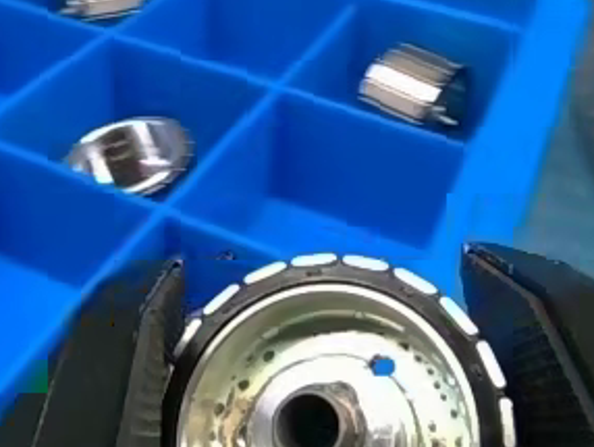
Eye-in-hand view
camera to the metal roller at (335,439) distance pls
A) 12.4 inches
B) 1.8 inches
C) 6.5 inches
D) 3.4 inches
D
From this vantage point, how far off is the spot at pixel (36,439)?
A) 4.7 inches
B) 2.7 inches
B
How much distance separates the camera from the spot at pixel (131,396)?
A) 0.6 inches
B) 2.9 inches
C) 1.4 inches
B
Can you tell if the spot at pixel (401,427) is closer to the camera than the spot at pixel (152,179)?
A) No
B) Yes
B
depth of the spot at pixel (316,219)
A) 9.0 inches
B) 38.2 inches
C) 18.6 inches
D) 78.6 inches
A
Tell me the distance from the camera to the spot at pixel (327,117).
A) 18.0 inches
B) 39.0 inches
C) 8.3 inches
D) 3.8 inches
C
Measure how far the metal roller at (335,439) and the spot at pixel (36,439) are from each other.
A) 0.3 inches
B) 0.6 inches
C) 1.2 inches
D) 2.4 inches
C
